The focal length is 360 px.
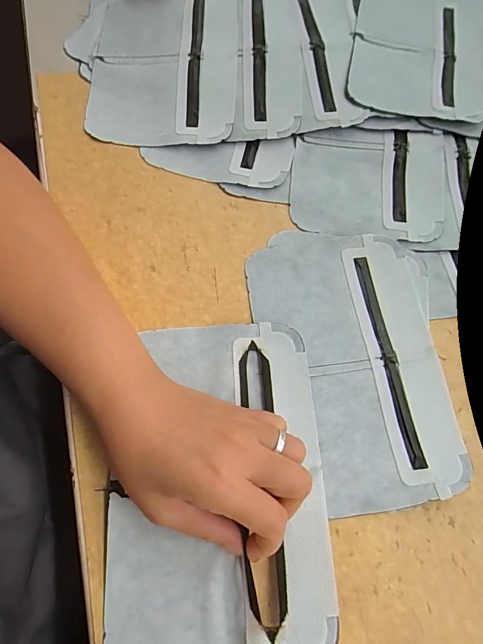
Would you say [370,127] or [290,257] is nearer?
[290,257]

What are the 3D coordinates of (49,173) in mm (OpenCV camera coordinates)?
(-159, -123, 300)

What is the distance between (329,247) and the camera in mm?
292

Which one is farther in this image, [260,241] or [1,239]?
[260,241]

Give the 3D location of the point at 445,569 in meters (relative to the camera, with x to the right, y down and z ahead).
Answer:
(0.126, 0.153, 0.224)

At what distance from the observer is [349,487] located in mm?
232

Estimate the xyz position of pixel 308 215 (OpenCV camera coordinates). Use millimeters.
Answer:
(55, -88, 301)

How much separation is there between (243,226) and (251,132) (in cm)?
9.0

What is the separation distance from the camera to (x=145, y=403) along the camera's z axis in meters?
0.198

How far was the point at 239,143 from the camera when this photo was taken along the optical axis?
1.038ft

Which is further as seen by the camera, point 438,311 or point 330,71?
point 330,71

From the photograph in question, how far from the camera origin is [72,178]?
297mm

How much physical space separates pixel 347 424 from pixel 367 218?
0.551ft

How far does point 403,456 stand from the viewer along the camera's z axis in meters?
0.241

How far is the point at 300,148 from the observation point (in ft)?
1.042

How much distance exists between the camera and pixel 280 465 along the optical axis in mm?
197

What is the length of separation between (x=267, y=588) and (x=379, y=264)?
236mm

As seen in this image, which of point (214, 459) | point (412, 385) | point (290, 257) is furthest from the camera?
point (290, 257)

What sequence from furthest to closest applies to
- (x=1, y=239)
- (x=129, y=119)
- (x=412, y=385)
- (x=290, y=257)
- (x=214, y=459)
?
(x=129, y=119) > (x=290, y=257) > (x=412, y=385) > (x=1, y=239) > (x=214, y=459)

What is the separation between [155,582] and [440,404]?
0.713ft

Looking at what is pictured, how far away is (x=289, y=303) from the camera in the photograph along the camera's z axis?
0.274m

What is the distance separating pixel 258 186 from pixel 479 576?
0.313 meters

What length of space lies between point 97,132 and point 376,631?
0.409m
